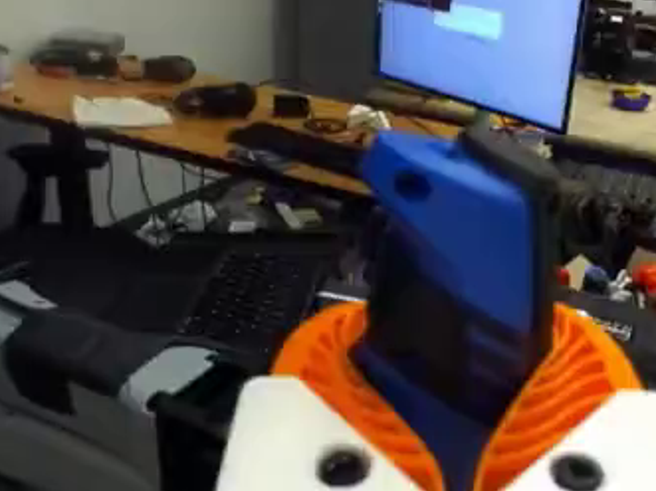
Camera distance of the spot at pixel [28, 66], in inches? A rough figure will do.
91 in
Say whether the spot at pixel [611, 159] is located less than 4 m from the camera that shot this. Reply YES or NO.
YES
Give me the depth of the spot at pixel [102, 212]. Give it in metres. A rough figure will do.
3.10 m
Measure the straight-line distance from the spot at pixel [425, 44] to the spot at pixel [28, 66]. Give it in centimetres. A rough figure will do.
127 cm
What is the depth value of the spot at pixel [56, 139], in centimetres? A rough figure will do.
207 cm
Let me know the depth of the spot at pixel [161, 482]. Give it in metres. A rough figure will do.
0.40 m
